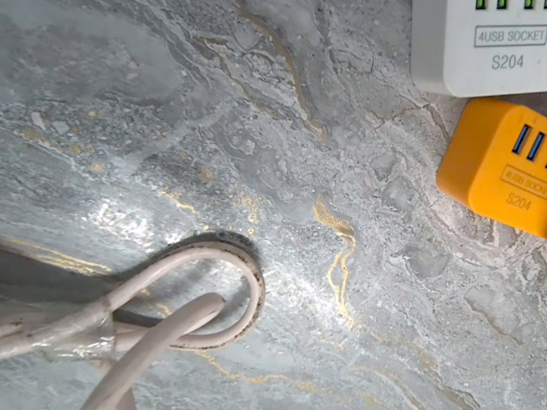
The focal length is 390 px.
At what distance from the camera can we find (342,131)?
183 mm

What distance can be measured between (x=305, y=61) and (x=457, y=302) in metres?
0.154

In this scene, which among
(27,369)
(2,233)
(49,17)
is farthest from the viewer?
(27,369)

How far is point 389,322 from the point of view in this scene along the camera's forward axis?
0.713 ft

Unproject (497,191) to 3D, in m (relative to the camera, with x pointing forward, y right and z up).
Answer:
(0.164, 0.103, 0.006)

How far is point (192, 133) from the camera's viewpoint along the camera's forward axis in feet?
0.585

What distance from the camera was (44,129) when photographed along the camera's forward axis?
17.4cm

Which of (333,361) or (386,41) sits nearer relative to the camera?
(386,41)

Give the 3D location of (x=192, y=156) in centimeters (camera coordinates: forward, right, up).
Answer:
(18.1, -3.2, 1.8)

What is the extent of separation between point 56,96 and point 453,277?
7.96 inches

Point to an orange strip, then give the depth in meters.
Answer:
(505, 168), 0.161 meters

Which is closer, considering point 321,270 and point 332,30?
point 332,30

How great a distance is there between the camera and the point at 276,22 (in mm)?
168

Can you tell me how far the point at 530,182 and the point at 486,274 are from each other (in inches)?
2.76

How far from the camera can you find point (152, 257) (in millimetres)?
193

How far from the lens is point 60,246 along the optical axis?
188mm

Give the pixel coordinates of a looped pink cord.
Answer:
(171, 325)

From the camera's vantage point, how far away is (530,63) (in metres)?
0.150
